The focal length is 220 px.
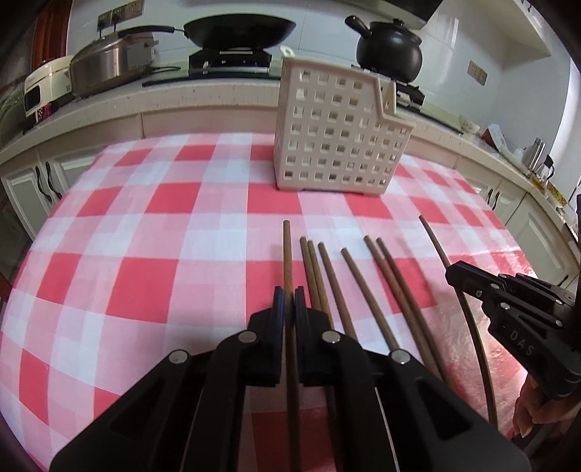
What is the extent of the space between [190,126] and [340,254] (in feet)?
1.117

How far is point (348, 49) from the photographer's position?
0.655m

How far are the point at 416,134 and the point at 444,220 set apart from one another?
218 mm

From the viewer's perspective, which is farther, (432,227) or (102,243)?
(432,227)

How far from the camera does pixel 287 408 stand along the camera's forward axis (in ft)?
0.331

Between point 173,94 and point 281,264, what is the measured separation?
33.0 cm

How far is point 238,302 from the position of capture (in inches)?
5.96

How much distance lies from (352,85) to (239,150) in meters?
0.200

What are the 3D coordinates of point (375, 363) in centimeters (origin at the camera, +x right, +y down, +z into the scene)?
(2.9, 4.2, 6.3)

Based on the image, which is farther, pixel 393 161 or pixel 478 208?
pixel 478 208

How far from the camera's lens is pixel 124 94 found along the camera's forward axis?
264 millimetres

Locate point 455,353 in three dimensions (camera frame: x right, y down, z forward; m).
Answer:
(0.142, 0.098, 0.134)

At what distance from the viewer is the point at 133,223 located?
0.186 meters

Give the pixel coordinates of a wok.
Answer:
(239, 31)

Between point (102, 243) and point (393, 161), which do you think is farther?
point (393, 161)

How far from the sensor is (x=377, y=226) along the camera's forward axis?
0.232 metres

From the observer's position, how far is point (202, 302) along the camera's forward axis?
0.147 meters

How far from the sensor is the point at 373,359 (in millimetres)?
65

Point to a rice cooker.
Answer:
[43,85]

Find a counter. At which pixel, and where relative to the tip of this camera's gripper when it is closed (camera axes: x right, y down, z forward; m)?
(203, 97), offset (-0.138, -0.263, 0.161)
